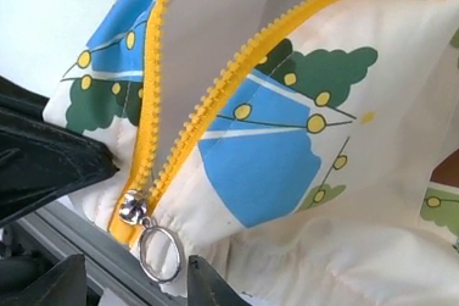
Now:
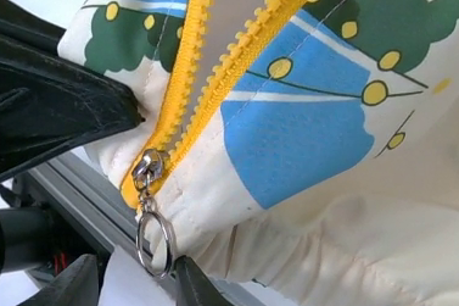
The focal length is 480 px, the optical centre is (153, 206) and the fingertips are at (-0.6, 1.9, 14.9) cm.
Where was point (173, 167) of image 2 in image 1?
[157, 200]
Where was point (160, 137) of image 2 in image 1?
[137, 180]
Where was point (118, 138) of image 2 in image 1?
[98, 187]
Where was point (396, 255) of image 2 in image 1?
[357, 267]
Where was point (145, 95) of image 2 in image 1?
[118, 148]
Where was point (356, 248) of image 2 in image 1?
[325, 262]
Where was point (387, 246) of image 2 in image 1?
[350, 260]
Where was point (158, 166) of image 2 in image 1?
[143, 202]
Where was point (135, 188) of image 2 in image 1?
[124, 224]
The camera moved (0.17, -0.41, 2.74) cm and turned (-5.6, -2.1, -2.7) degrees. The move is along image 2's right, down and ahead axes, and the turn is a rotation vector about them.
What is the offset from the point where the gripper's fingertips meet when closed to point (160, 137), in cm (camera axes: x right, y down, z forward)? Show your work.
In image 1: (137, 180)
Lens distortion: small
With the camera's turn undone = (137, 180) rotated by (5.6, 2.1, 2.7) degrees = (157, 132)
Parallax in y = 132 - 137 = -5 px, too small to triangulate
Estimated depth ~ 14.7 cm
Right of the camera = (x - centre x) * depth / focal length = (160 - 153) * 14.7 / 480 = 0.2 cm
Down from the camera = (y - centre y) * depth / focal length = (137 - 206) * 14.7 / 480 = -2.1 cm
Offset = (right, down, depth) - fingertips = (0.2, -2.1, 14.7) - (-0.6, 1.9, 14.9) = (0.8, -4.0, -0.2) cm
Is that point where the fingertips would close? no
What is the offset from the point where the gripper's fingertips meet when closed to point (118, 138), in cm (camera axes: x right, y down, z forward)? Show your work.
In image 1: (98, 187)
Lens distortion: small
With the camera's turn undone = (98, 187) rotated by (5.6, 2.1, 2.7) degrees = (117, 138)
Parallax in x = 117 - 118 = -1 px, too small to triangulate
Estimated depth ~ 15.7 cm
Right of the camera = (x - centre x) * depth / focal length = (118 - 153) * 15.7 / 480 = -1.1 cm
Down from the camera = (y - centre y) * depth / focal length = (138 - 206) * 15.7 / 480 = -2.2 cm
Offset = (right, down, depth) - fingertips = (-1.1, -2.2, 15.7) - (-0.6, 1.9, 14.9) = (-0.5, -4.1, 0.8) cm
Is that point where the fingertips would close? no
